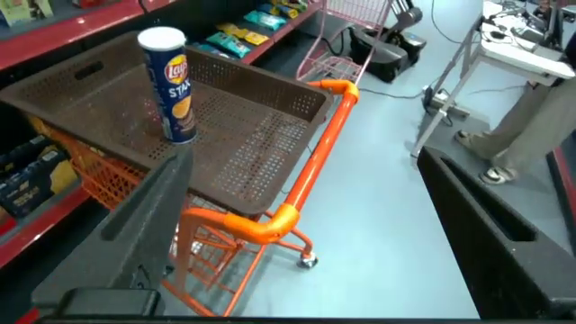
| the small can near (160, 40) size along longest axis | 20.9 cm |
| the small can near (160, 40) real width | 6.1 cm |
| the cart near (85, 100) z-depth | 63.9 cm |
